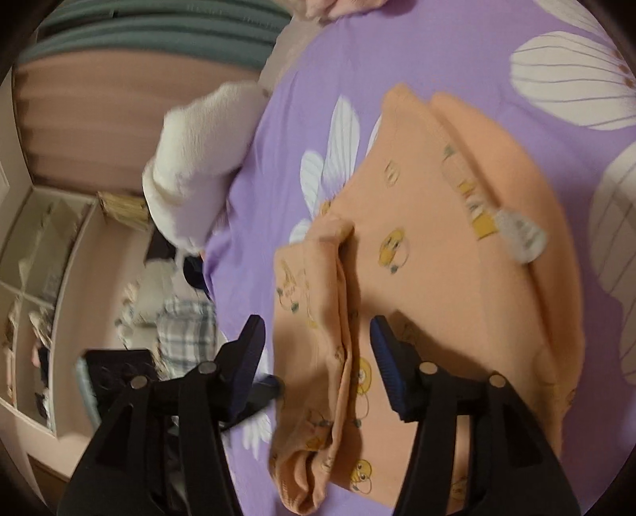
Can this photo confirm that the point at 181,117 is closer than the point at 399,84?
No

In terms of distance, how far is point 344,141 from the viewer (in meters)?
0.225

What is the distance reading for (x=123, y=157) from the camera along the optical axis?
40.80 inches

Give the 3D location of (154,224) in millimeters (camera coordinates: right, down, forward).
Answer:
(-1243, -268, 1525)

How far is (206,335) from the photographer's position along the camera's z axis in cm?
90.8

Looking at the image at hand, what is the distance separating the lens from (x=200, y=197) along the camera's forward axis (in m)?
0.421

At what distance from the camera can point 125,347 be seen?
3.717ft

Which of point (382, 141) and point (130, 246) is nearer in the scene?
point (382, 141)

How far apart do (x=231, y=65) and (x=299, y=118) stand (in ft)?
3.077

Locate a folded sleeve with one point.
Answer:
(318, 317)

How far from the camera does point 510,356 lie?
0.072 meters

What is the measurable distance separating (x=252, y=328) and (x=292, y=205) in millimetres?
246

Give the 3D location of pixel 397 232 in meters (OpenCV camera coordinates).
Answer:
(0.049, -0.017, 0.146)

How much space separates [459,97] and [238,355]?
0.193m

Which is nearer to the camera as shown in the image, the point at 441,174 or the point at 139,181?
the point at 441,174

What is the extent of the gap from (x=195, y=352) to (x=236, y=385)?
3.184 ft

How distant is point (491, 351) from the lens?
0.264 feet

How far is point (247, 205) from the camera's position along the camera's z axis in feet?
1.428
